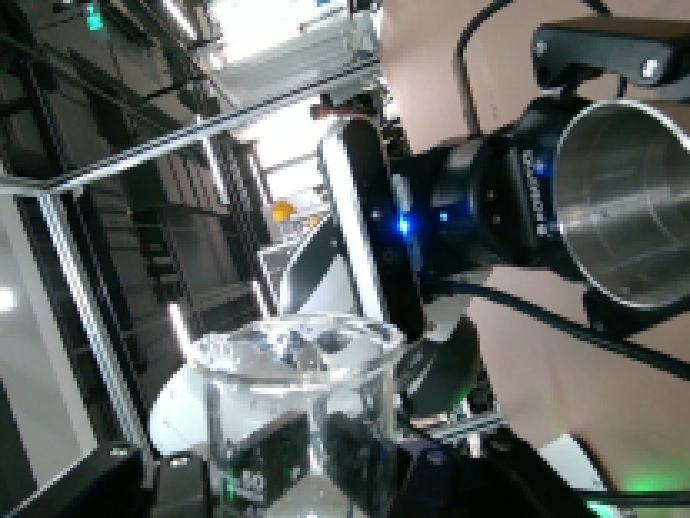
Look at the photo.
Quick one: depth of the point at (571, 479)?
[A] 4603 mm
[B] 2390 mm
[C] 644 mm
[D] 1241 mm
[C] 644 mm
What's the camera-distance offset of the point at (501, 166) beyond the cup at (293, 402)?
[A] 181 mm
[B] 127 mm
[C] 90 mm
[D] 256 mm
[B] 127 mm
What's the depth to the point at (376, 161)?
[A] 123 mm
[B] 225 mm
[B] 225 mm
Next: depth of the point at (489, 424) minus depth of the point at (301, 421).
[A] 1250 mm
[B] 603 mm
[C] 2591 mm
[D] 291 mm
[A] 1250 mm
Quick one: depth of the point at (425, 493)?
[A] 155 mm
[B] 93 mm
[B] 93 mm
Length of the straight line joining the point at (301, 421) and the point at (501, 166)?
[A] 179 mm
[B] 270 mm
[A] 179 mm
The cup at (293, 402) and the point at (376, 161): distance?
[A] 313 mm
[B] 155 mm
[B] 155 mm
